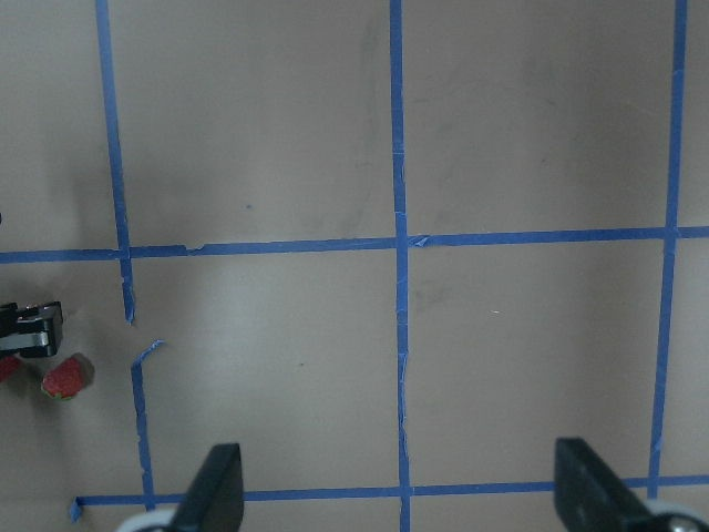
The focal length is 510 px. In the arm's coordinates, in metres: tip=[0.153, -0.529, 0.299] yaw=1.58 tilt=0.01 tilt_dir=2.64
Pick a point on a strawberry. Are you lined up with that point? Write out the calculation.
Strawberry: pixel (62, 382)
Where the gripper would land: (371, 301)
Offset right in the picture ≈ -0.269 m
Offset up in the picture ≈ -0.061 m
Picture right, in the arm's axes = (cos(yaw), sin(yaw)) = (cos(1.58), sin(1.58)) = (-0.009, 1.000)
Picture up, in the arm's axes = (-sin(yaw), cos(yaw)) = (-1.000, -0.009)
Move = offset right · picture right + offset up · picture up = -0.269 · (-0.009, 1.000) + (-0.061) · (-1.000, -0.009) = (0.063, -0.268) m
New position = tip + move = (0.153, -0.529) + (0.063, -0.268) = (0.216, -0.797) m
Distance to move = √(0.063² + (-0.268)²) = 0.275 m
Lined up (within 0.02 m)? 0.275 ≥ 0.02, so no
